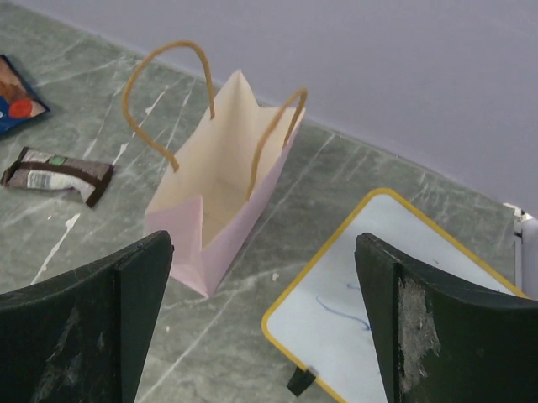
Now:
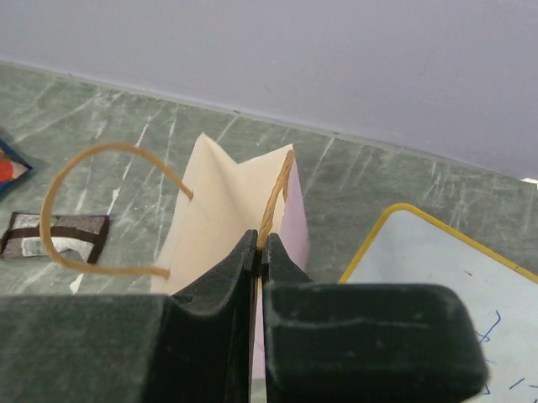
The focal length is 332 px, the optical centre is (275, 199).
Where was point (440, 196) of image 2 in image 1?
[424, 204]
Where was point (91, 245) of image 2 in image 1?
[92, 188]
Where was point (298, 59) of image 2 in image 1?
[313, 52]
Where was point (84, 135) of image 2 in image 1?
[103, 91]
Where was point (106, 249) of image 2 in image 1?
[105, 196]
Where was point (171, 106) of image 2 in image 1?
[188, 79]
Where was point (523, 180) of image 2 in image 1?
[502, 203]
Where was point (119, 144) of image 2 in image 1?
[134, 105]
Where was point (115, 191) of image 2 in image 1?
[123, 146]
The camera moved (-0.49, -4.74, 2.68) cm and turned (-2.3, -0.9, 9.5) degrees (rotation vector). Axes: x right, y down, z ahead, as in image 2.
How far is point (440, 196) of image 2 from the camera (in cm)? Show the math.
Match in image 1: (424, 204)
Lens distortion: small
With the camera's turn undone = (424, 204) rotated by (2.3, 0.9, -9.5) degrees = (428, 165)
Parallax in y = 165 − 196 = -31 px
Pixels from centre = 165 − 199 = -34 px
Depth = (focal length × move down − pixels from centre × move ahead) ÷ parallax = (332 × (-4.74) − (-34) × 2.68) ÷ (-31) = (-1573.68 − (-91.12)) ÷ (-31) = -1482.56 ÷ (-31) = 47.8 cm
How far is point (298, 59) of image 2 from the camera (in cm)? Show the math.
Match in image 1: (313, 52)
Lens distortion: small
With the camera's turn undone = (313, 52) rotated by (2.3, 0.9, -9.5) degrees = (293, 31)
Parallax in y = 31 − 59 = -28 px
Pixels from centre = 31 − 199 = -168 px
Depth = (focal length × move down − pixels from centre × move ahead) ÷ parallax = (332 × (-4.74) − (-168) × 2.68) ÷ (-28) = (-1573.68 − (-450.24)) ÷ (-28) = -1123.44 ÷ (-28) = 40.1 cm
